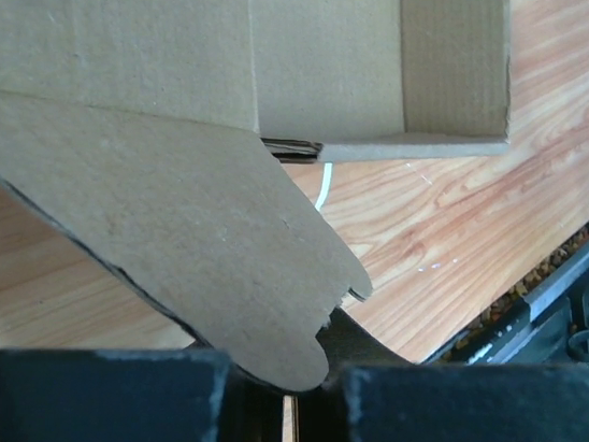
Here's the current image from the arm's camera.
**Roughly how far is the point at 419,209 from the point at 68,86 in the actual scene, in inches? Just the number.**
7.0

**Roughly how far is the point at 320,10 from the point at 517,3 in the actual scene, in inches? Just the number.**
6.1

**Roughly how far is the point at 71,93 from the point at 364,107 in the actual scene, in inches? Just the number.**
5.4

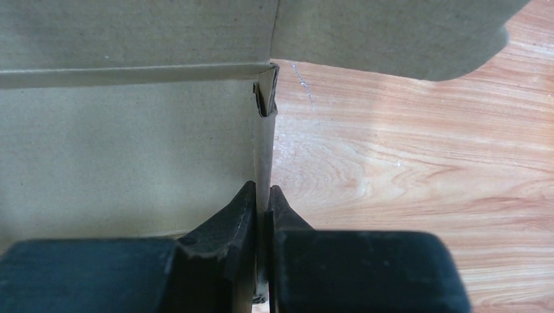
**Roughly how far is the point at 153,139 from the point at 242,75 in the actual scene, in inches? Just the number.**
2.3

**Roughly how far is the point at 387,143 from the point at 244,151 in the actual scene, in inches? Just the number.**
3.9

**Roughly how far is the point at 363,212 from the point at 522,232 in the actual scene, in inches? Just the number.**
5.6

